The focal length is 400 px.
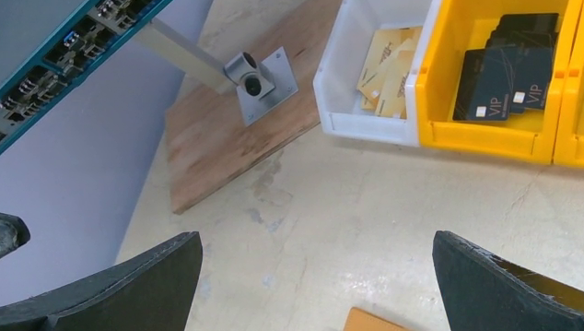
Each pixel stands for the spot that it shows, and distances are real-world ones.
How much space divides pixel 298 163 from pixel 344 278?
0.558 feet

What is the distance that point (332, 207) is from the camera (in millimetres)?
481

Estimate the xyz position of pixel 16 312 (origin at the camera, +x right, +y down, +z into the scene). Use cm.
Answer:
(-4.9, 2.6, 7.4)

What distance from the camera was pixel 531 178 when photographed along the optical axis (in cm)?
36.1

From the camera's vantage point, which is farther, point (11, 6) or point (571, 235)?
point (11, 6)

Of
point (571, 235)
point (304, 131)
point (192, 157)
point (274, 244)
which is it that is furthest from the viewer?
point (192, 157)

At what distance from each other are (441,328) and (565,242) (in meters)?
0.133

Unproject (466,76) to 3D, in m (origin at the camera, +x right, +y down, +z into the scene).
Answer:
(0.185, -0.095, 0.412)

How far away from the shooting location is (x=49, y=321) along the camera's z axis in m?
0.068

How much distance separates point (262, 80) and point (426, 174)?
275 millimetres

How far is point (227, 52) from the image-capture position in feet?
2.429

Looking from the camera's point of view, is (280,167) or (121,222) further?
(121,222)

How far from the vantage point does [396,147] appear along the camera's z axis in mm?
459

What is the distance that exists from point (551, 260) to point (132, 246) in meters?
0.615

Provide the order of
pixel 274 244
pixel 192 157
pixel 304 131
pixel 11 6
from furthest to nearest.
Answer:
pixel 192 157 → pixel 304 131 → pixel 274 244 → pixel 11 6

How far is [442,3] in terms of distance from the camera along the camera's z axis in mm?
384

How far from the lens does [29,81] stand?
1.153 ft

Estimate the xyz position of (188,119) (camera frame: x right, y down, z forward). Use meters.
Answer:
(-0.179, -0.080, 0.710)

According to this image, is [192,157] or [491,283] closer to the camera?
[491,283]

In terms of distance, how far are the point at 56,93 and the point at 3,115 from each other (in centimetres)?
5.7

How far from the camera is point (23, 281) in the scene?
651 millimetres

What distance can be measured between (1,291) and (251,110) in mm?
470

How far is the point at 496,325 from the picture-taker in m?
0.090
